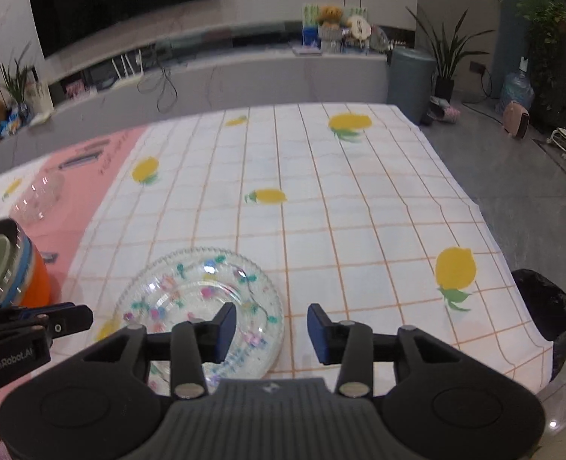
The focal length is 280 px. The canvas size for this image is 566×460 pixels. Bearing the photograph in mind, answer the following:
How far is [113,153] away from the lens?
45.9cm

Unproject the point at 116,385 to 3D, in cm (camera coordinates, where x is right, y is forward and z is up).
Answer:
(-3.8, 4.9, -3.5)

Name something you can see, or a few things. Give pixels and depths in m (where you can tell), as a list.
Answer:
- black-lined bin [547, 309]
- tablecloth [352, 215]: 0.312 m
- clear glass plate [201, 302]
- small clear glass bowl [39, 200]

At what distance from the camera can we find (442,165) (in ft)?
1.282

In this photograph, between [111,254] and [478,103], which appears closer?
[111,254]

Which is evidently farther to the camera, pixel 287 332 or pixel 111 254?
pixel 111 254

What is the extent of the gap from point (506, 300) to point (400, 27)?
1.790 meters

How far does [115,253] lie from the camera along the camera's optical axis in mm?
290

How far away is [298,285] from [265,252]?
2.03 inches

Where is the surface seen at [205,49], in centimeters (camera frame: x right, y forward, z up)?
(-45.6, 140.3, 109.9)

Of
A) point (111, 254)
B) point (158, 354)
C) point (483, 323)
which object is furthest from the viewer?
point (111, 254)

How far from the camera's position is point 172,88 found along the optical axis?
50.88 inches

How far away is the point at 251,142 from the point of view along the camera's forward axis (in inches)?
17.08

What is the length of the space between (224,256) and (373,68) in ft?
4.880

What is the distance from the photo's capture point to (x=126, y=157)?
0.439 m

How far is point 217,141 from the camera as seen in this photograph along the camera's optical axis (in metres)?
0.446

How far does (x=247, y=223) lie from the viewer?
1.022 feet

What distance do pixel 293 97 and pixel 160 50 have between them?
2.835 feet
